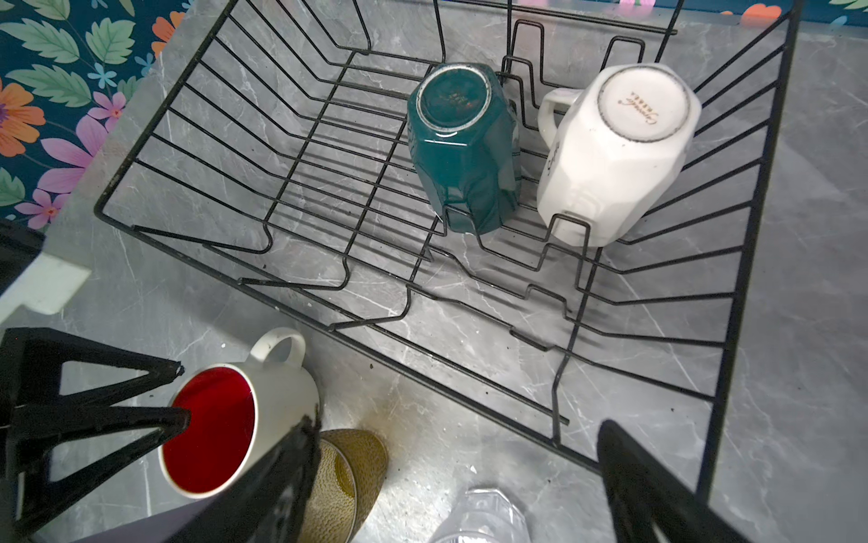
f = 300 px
1. From the camera's view, which way should the gripper move to reach the white ceramic mug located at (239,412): right or left?
left
2. Measured horizontally, which side edge of the photo is a shorter distance from the white ceramic mug: left or right?
left
